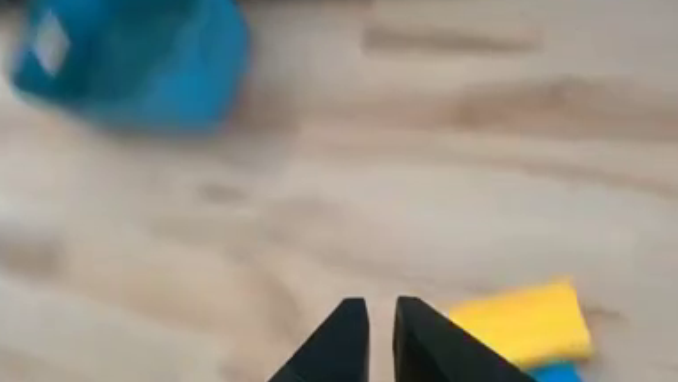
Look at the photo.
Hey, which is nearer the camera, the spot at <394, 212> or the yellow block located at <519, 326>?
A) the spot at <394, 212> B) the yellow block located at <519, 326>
B
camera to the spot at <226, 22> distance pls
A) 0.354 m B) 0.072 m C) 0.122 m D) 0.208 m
A
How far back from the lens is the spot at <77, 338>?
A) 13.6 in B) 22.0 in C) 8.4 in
A
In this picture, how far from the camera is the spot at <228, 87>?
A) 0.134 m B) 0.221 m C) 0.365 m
C
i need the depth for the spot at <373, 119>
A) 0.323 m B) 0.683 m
A
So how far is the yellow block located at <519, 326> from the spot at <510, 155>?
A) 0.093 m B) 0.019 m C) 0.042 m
A
